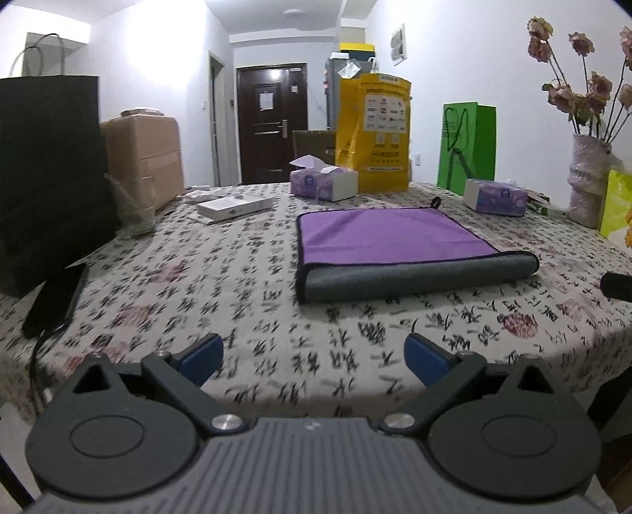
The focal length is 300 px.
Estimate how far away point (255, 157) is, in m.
4.692
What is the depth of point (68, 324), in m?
0.229
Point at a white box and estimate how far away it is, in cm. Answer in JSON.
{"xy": [220, 209], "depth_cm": 52.7}
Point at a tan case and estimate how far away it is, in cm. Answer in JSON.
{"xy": [141, 143], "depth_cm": 49.6}
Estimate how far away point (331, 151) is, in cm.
137.6
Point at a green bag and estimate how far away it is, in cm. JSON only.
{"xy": [468, 131], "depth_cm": 66.9}
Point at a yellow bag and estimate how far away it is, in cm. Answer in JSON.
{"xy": [374, 120], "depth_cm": 64.3}
